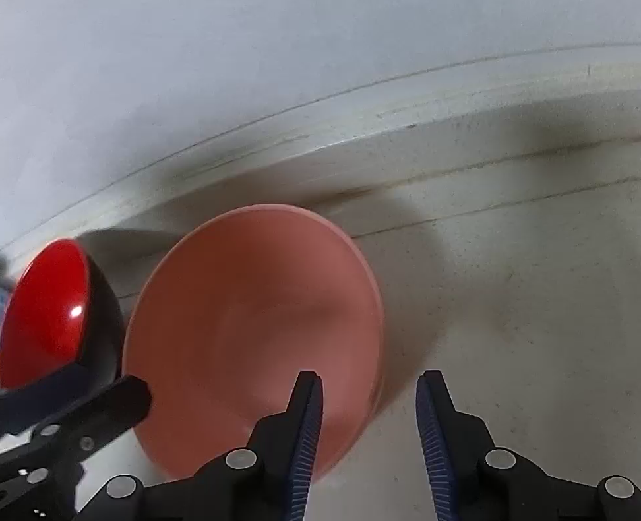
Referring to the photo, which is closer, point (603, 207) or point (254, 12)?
point (254, 12)

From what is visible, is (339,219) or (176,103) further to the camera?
(339,219)

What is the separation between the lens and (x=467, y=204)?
0.202m

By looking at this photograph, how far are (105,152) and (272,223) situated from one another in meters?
0.119

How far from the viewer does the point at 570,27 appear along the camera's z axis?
0.144 m

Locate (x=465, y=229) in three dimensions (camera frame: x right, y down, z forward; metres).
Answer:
(0.073, -0.016, 0.197)

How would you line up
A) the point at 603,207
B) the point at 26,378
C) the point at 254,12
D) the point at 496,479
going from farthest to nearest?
1. the point at 26,378
2. the point at 603,207
3. the point at 254,12
4. the point at 496,479

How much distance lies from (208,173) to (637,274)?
0.232 meters

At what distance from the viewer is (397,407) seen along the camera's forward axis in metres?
0.170

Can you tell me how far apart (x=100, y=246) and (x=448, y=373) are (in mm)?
245

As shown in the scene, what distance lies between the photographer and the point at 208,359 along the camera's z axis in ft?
0.637

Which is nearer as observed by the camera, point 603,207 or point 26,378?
point 603,207

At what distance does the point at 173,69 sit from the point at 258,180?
0.079 meters

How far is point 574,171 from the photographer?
0.186 metres

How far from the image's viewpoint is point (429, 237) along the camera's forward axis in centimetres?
20.2

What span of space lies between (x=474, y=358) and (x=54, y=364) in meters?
0.271

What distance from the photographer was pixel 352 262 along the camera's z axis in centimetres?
15.8

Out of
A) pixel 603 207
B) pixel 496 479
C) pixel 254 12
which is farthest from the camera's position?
pixel 603 207

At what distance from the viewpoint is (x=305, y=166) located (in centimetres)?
21.3

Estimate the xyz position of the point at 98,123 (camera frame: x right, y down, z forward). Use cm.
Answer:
(-12.3, -7.4, 19.0)

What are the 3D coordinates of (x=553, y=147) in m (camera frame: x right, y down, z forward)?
(0.130, -0.066, 0.196)

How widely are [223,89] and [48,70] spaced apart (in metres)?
0.095

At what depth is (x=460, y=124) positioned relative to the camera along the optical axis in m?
0.188
